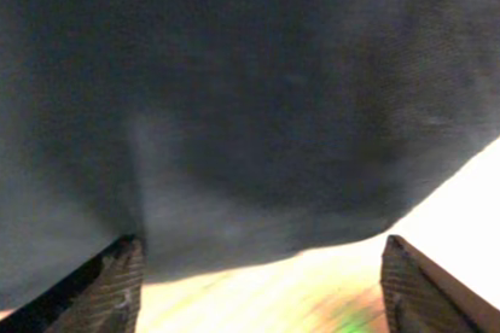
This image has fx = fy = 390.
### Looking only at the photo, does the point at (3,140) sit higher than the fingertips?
yes

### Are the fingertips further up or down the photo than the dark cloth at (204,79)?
down

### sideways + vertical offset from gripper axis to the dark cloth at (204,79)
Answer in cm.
1.3 to the left / 4.3 up

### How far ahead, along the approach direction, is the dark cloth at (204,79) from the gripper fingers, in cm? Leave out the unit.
1.3

